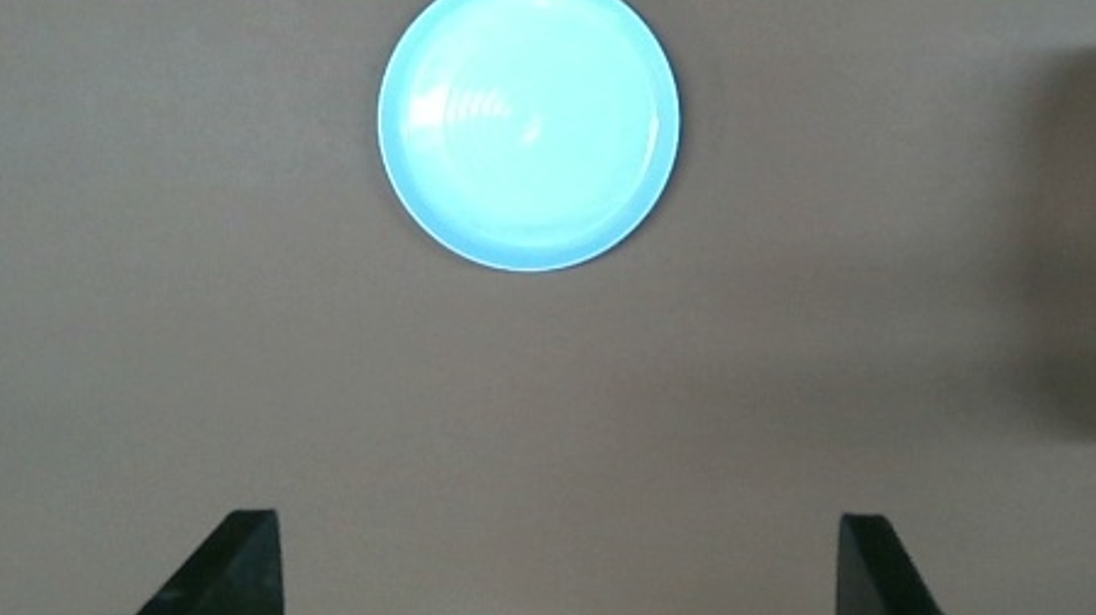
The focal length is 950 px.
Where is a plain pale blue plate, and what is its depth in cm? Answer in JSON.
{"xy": [528, 123], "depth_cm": 59.7}
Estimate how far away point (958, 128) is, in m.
0.61
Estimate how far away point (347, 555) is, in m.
0.61
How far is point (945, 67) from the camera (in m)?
0.60
